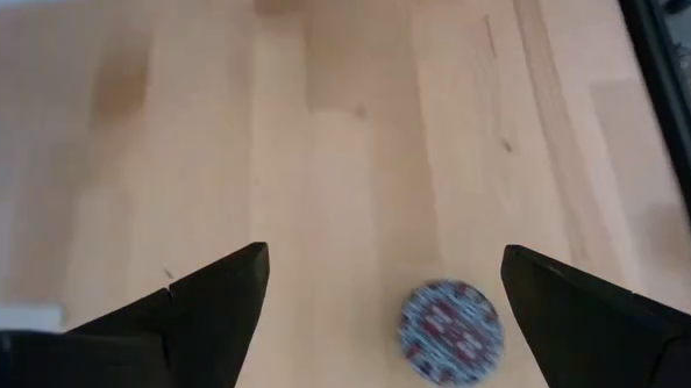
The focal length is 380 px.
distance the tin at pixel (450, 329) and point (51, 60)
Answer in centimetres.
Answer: about 40.8 cm
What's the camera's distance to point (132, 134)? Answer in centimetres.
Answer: about 31.9 cm
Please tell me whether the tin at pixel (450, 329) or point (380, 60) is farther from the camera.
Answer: point (380, 60)
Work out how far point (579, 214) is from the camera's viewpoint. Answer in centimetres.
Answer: about 28.6 cm
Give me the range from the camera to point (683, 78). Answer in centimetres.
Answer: about 31.1 cm
